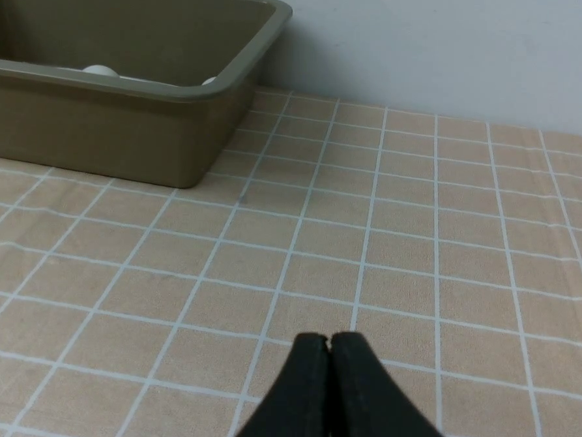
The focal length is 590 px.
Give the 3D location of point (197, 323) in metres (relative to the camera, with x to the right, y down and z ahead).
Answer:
(-0.053, 0.059, 0.333)

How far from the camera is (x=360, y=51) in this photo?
0.56 m

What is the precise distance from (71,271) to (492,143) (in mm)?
372

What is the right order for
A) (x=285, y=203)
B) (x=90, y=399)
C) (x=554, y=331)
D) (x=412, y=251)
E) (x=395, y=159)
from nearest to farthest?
(x=90, y=399) < (x=554, y=331) < (x=412, y=251) < (x=285, y=203) < (x=395, y=159)

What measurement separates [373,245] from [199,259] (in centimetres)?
11.7

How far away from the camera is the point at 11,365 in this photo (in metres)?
0.30

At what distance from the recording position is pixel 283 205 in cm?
43.2

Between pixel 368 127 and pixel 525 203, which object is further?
pixel 368 127

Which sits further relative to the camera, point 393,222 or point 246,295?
point 393,222

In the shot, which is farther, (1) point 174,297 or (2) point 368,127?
(2) point 368,127

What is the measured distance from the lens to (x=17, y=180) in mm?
438

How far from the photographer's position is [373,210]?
43.4 centimetres

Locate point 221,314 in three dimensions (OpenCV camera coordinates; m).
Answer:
(-0.040, 0.055, 0.339)

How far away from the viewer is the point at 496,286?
14.69 inches

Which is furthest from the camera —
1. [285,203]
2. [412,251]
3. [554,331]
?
[285,203]

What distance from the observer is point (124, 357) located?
311mm

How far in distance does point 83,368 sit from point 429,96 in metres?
0.41

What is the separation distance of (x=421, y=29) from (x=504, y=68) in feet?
0.28

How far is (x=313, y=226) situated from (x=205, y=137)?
3.83 inches

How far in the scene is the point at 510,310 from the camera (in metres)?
0.35

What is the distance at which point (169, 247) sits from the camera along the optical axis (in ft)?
1.27

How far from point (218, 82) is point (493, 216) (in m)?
0.22

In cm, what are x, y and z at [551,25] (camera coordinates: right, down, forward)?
(22.4, -16.6, 50.8)
